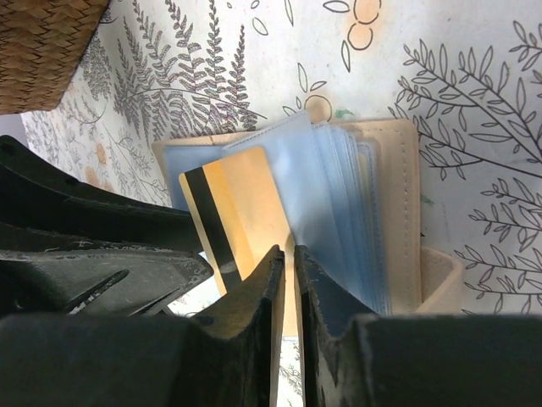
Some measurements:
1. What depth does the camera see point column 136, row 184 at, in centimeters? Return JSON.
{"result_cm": 27.9}
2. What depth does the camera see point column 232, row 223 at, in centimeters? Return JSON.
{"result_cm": 17.1}
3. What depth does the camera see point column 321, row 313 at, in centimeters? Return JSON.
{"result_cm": 7.9}
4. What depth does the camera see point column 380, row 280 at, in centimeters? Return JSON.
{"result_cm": 12.6}
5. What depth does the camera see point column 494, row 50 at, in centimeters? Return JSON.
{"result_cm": 8.5}
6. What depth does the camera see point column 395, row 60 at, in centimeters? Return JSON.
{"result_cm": 10.5}
